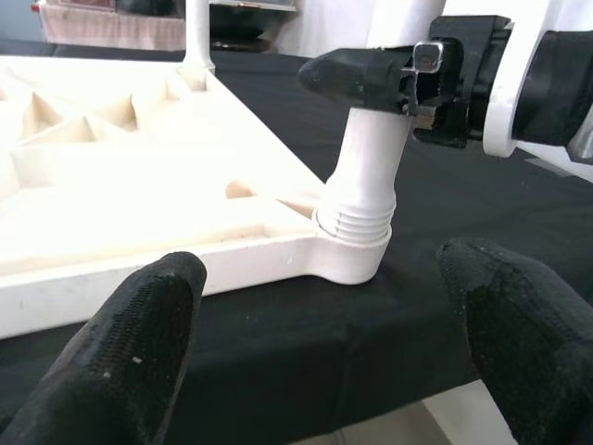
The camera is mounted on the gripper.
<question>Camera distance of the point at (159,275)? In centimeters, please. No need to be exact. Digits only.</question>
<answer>8</answer>
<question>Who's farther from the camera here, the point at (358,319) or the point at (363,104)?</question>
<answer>point at (358,319)</answer>
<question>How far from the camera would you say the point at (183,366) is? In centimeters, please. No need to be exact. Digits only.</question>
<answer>8</answer>
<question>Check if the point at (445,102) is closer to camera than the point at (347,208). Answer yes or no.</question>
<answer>Yes.</answer>
